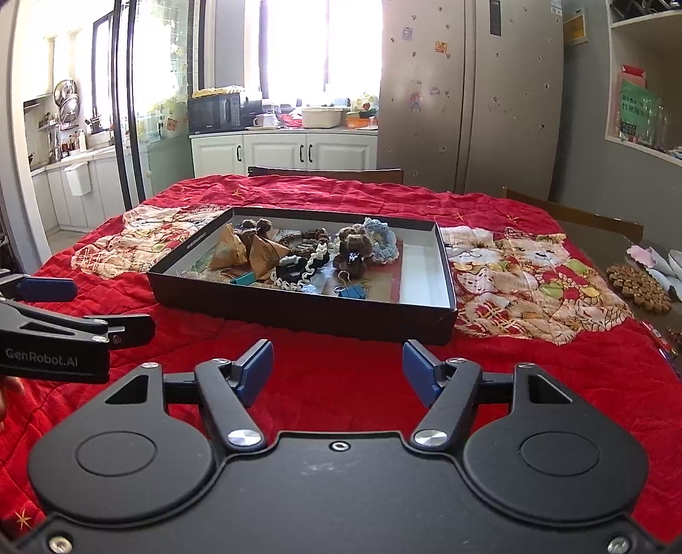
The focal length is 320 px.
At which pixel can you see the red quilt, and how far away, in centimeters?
(341, 384), 23.6 centimeters

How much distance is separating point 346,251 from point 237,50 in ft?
7.966

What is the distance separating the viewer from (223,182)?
73.2 centimetres

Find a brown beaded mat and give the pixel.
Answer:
[638, 284]

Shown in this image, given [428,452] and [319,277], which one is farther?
[319,277]

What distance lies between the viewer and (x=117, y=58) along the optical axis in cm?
121.1

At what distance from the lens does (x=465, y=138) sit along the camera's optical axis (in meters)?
1.308

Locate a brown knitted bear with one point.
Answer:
(354, 252)

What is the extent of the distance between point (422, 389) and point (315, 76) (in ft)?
8.001

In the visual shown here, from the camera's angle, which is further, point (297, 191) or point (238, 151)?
point (238, 151)

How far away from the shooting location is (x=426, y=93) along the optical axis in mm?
1251

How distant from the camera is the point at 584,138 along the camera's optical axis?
1020 mm

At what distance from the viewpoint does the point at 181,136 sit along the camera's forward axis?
200.9 cm

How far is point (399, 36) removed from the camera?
1.137m

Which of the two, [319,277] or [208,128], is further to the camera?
[208,128]

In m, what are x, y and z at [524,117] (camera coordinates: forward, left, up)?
(1.182, -0.864, 0.706)

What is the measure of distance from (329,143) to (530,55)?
125.7 centimetres

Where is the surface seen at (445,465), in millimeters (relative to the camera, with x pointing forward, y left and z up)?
(48, -19, -36)

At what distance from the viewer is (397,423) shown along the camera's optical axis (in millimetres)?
203

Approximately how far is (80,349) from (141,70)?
2.304 m
